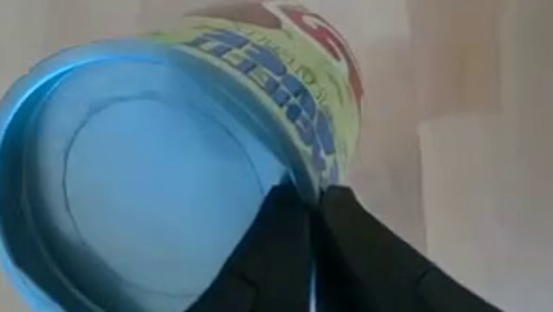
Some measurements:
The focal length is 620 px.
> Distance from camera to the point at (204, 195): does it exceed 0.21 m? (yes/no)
no
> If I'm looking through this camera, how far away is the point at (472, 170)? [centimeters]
35.5 cm from the camera.
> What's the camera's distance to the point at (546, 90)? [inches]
It's 13.6 in away.
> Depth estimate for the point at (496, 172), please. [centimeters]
Depth: 35.7 cm.
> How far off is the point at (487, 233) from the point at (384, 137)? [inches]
3.3 in
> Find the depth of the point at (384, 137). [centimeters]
It's roughly 34.7 cm from the lens.
